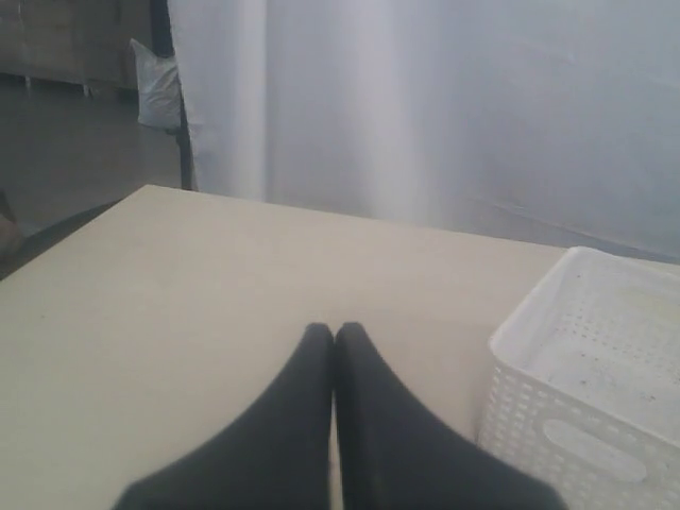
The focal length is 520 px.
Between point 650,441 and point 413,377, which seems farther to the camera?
point 413,377

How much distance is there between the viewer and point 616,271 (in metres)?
0.46

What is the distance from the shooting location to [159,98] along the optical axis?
2260mm

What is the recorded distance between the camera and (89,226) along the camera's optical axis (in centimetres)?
59.5

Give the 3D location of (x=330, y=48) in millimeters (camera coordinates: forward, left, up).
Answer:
(833, 13, 291)

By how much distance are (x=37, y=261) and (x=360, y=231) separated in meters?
0.36

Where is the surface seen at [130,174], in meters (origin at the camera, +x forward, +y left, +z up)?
(1.968, 0.781, 0.214)

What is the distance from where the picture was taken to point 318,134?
89.8cm

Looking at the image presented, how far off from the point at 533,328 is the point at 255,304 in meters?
0.25

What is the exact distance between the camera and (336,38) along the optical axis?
82.8 cm

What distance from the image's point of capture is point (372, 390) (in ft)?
0.28

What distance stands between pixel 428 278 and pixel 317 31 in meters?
0.46

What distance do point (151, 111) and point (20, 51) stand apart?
2.033 feet

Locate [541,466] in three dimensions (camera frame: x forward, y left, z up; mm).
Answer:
(309, -118, -137)

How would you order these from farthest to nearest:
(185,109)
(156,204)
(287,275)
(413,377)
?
1. (185,109)
2. (156,204)
3. (287,275)
4. (413,377)

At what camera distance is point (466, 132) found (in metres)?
0.93

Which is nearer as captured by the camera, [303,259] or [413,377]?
[413,377]

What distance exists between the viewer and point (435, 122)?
920mm

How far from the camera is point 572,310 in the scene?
1.607 feet

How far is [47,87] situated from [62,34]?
29.8 centimetres

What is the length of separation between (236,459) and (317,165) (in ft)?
2.87

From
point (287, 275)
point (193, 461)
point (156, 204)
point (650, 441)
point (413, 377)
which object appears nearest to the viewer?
point (193, 461)

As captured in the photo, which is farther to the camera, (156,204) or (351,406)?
(156,204)
